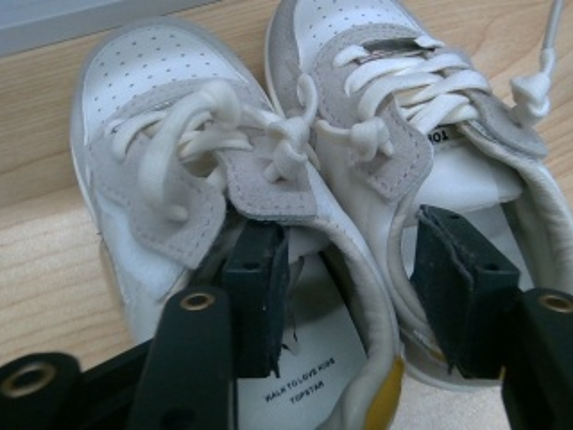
Prompt: Need depth of the point at 396,206 from the camera.
1) 17.4 cm
2) 9.7 cm
Response: 2)

Prompt: Could you check which is nearer to the camera, the point at 24,253 or the point at 470,56?
1) the point at 24,253
2) the point at 470,56
Response: 1)

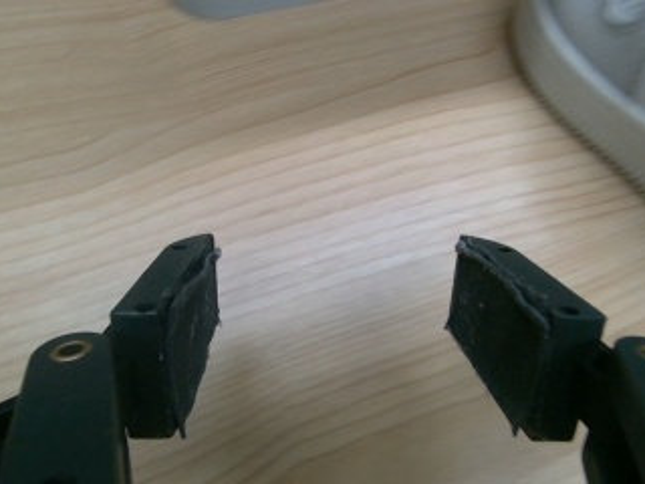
Prompt: Need depth of the point at 585,154 from the camera.
1) 16.2 cm
2) 27.5 cm
3) 9.5 cm
Response: 1)

Prompt: Could you check which is nearer to the camera, the point at 539,446 or the point at 589,410?
1) the point at 539,446
2) the point at 589,410
Response: 2)

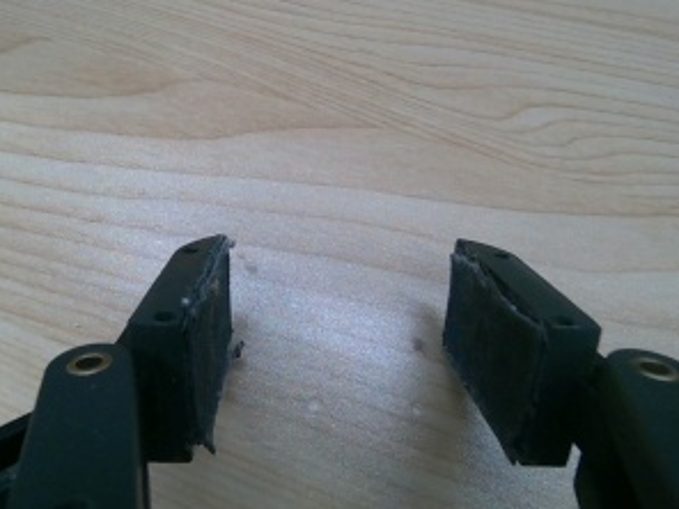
Prompt: Need depth of the point at 102,262 from the camera.
1) 11.3 cm
2) 20.1 cm
Response: 1)

Prompt: Could you check which is nearer to the camera, the point at 244,338 or the point at 407,184?
1) the point at 244,338
2) the point at 407,184
Response: 1)

